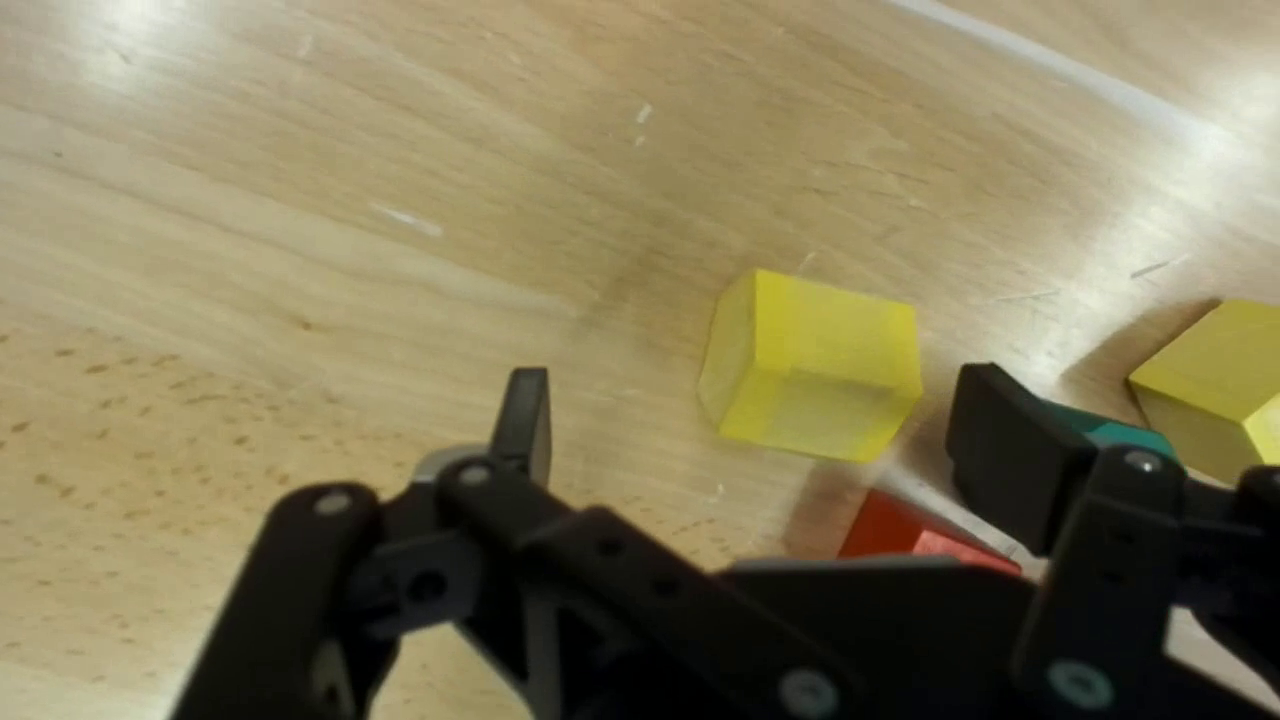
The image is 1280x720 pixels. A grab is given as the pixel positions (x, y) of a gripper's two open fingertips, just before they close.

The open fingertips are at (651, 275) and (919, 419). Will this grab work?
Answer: Yes

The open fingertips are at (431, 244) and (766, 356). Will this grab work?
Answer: No

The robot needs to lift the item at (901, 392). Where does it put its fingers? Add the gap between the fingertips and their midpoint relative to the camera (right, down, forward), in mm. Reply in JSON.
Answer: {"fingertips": [[630, 306], [936, 399]], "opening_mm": 87, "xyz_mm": [38, -2, 188]}

